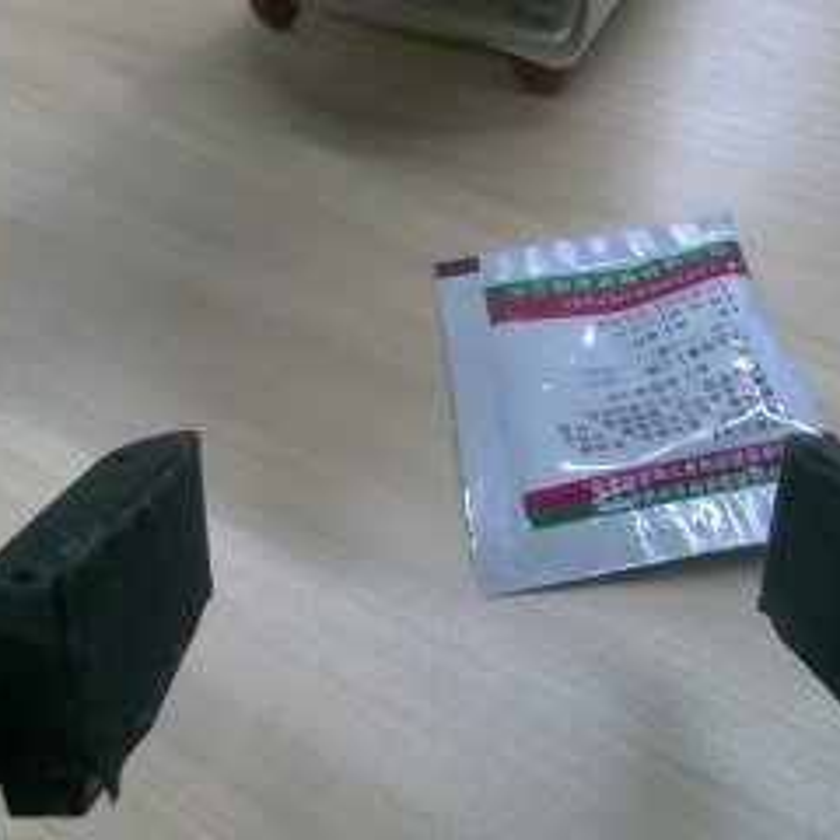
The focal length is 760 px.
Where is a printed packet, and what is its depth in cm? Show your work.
Location: (631, 393)
Edges: (459, 430), (794, 374)
Size in the image = sqrt((794 - 459)^2 + (430 - 374)^2) = 340 px
True size: about 6.4 cm
Distance = focal length * true size / size in the image = 760 * 6.4 / 340 = 14.3 cm
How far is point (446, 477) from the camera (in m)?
0.150
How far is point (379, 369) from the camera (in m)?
0.166
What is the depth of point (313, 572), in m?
0.140
